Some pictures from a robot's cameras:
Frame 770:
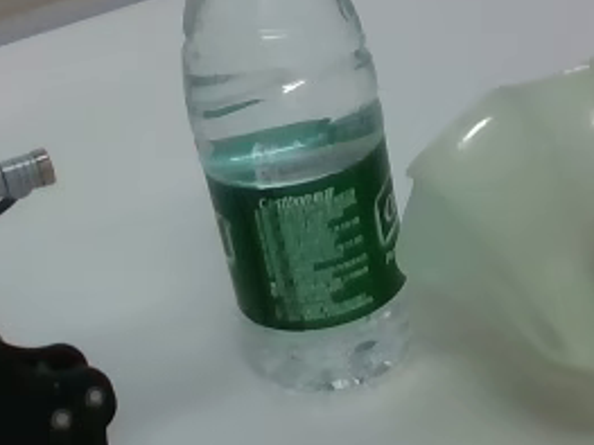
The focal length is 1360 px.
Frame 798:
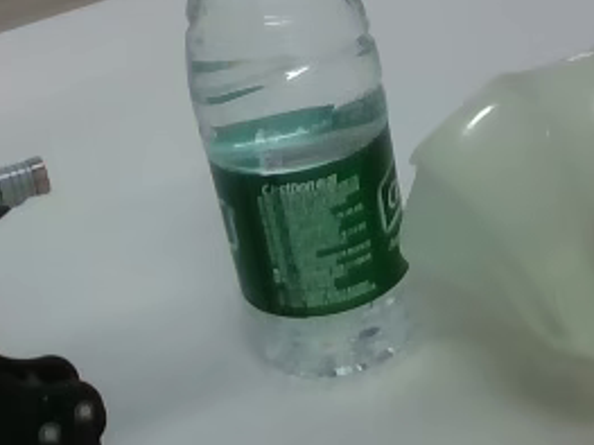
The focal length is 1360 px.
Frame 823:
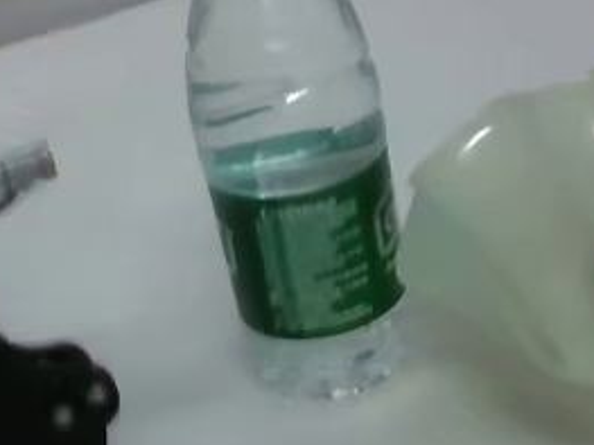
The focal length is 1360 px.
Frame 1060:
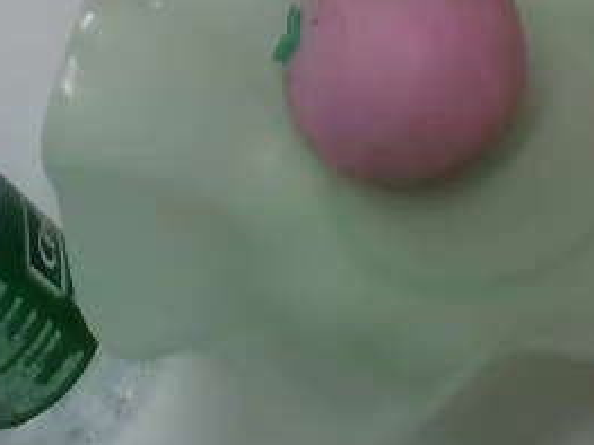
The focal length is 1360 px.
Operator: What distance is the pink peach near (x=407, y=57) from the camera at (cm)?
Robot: 33.8
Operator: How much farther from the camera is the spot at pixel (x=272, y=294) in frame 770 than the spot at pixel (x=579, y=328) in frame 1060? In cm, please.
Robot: 9.8
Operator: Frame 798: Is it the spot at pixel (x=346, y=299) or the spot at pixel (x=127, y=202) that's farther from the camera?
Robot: spot at pixel (x=127, y=202)
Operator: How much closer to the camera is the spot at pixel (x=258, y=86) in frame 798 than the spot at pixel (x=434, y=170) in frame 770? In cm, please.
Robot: 6.9
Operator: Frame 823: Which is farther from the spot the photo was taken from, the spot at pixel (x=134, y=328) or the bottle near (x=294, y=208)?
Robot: spot at pixel (x=134, y=328)
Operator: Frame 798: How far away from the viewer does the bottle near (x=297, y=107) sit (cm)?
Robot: 40.8
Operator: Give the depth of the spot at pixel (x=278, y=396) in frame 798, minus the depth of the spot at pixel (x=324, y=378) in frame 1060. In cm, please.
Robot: 9.3
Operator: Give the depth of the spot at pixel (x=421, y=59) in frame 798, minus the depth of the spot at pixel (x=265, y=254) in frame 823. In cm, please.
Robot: 24.7
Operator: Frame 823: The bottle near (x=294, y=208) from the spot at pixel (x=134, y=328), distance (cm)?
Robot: 12.9
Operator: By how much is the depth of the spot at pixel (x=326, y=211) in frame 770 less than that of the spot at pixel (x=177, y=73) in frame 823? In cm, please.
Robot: 32.3
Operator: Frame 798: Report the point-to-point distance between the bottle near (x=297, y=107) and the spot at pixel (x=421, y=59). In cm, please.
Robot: 27.8
